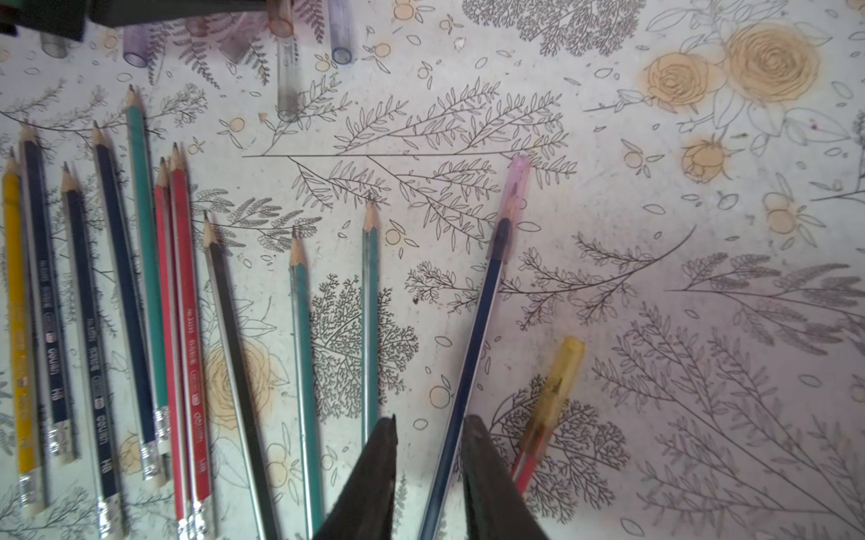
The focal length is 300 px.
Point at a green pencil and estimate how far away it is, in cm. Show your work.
Pixel: (148, 259)
Endpoints: (133, 89), (166, 453)
Apparent size = sqrt((166 - 133)^2 + (453 - 89)^2) = 365 px
Actual size: about 18.3 cm
Depth = focal length * actual size / apparent size = 300 * 18.3 / 365 = 15.0 cm
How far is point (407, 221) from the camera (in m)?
0.149
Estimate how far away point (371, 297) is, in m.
0.143
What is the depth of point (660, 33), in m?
0.152
